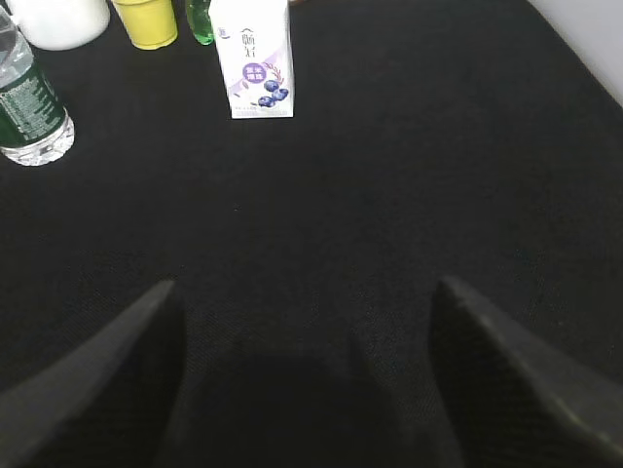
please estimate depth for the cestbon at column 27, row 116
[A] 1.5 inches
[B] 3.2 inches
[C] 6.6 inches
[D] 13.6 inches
[D] 13.6 inches
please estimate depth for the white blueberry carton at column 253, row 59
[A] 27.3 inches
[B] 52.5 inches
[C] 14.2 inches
[C] 14.2 inches
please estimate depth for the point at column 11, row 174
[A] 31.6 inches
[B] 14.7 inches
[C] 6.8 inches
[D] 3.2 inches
[B] 14.7 inches
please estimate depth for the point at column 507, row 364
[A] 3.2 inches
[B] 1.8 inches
[A] 3.2 inches
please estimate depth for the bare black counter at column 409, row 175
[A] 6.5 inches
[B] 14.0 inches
[B] 14.0 inches
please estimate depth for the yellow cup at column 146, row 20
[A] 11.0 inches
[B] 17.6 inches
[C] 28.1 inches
[B] 17.6 inches
